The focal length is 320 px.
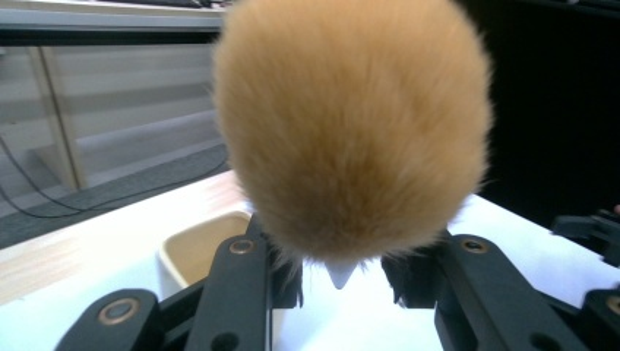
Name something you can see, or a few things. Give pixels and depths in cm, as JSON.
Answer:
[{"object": "big brush", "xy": [351, 132], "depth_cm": 5.2}]

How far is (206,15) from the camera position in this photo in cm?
132.8

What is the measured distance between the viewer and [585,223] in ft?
1.151

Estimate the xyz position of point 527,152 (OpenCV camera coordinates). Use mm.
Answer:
(630, -66, 915)

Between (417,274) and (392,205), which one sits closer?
(392,205)

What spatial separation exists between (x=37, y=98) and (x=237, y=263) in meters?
1.422

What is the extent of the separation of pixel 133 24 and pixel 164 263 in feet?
3.257

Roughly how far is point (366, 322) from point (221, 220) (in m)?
0.184

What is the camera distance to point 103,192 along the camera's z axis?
1400mm

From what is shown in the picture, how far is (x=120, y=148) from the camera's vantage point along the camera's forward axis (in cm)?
148.4

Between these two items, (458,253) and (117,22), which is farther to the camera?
(117,22)

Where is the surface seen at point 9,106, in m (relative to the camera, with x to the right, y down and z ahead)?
(-0.997, -0.231, 1.045)

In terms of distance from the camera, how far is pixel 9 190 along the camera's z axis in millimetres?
1178

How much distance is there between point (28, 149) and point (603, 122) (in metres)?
1.799

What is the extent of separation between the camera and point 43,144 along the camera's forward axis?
1.178 m

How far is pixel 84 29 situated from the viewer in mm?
798

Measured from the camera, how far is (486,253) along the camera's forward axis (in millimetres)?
70

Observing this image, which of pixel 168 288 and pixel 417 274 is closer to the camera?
pixel 417 274
